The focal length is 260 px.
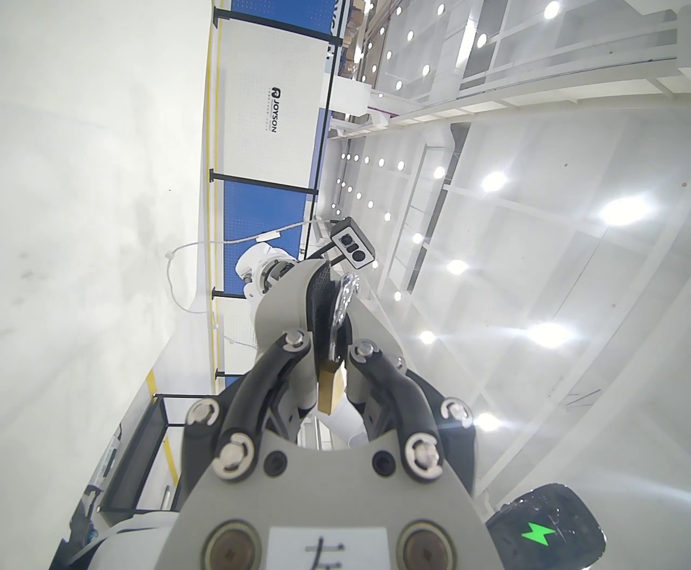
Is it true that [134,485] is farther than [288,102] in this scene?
No

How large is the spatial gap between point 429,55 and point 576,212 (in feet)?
24.214

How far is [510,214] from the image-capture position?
21.790 ft

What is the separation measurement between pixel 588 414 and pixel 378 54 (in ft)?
44.774

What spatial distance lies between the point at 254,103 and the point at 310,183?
915 millimetres

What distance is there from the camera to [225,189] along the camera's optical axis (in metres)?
2.843

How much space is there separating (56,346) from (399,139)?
1238.4 centimetres

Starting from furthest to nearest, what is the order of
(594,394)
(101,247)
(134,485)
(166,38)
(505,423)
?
(505,423) > (594,394) > (134,485) > (166,38) > (101,247)

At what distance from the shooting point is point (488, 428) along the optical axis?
7.346m

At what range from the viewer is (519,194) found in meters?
6.374

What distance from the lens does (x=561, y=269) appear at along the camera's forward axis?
544.7 centimetres

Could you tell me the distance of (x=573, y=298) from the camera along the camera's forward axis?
5.200 metres

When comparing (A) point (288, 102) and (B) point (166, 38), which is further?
(A) point (288, 102)

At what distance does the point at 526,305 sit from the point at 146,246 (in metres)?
7.800

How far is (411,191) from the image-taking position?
33.254ft

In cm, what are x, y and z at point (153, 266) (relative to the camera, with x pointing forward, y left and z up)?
(37.3, 27.0, 2.7)

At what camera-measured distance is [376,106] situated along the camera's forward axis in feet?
31.869

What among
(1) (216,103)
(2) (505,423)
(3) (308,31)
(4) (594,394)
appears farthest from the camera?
(2) (505,423)

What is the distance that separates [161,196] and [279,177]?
8.890 feet

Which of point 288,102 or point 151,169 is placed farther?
point 288,102

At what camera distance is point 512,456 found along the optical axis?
6.415m

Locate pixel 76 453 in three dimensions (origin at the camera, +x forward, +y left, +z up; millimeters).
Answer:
(244, 270, -175)

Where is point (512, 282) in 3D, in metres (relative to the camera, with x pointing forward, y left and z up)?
(6.680, -4.650, 0.072)
